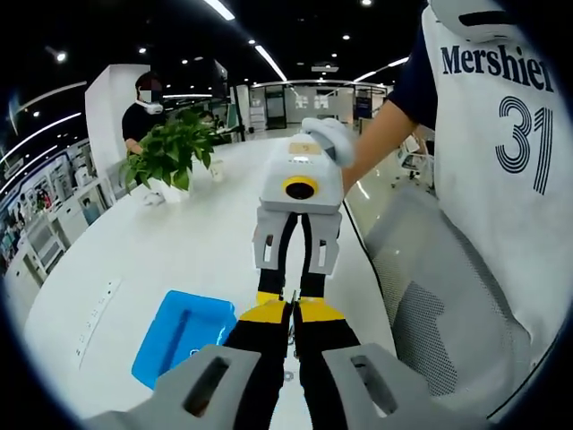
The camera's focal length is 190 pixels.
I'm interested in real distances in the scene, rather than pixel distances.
> How far is the spot at (194, 331) away from the spot at (306, 83)?
6606 mm
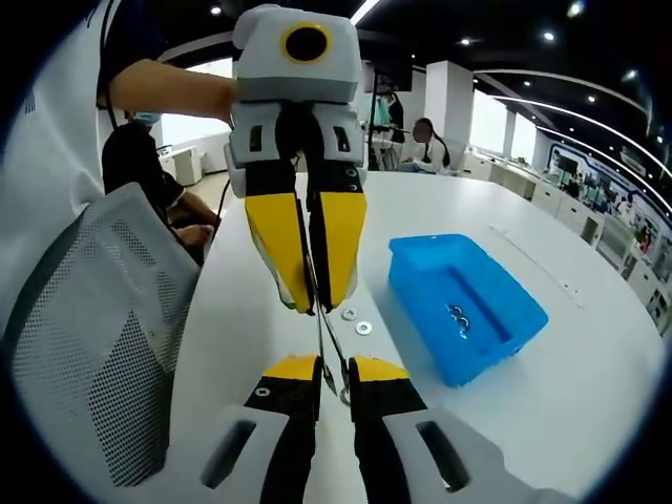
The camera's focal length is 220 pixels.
> How far is the spot at (328, 223) away from the spot at (177, 259)?
254 mm
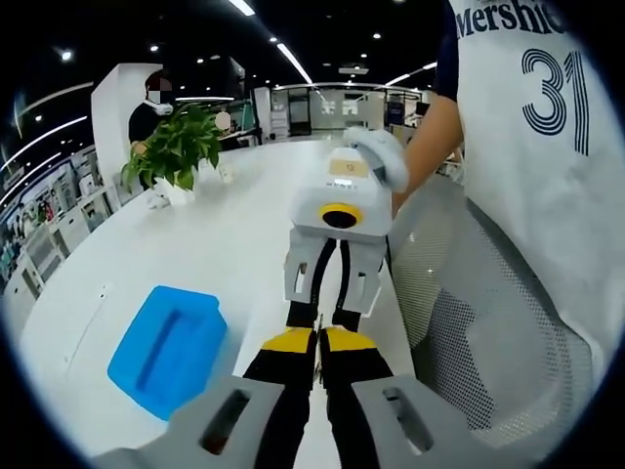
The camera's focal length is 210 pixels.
> How far is the spot at (270, 159) away from the spot at (393, 265)?
957 mm
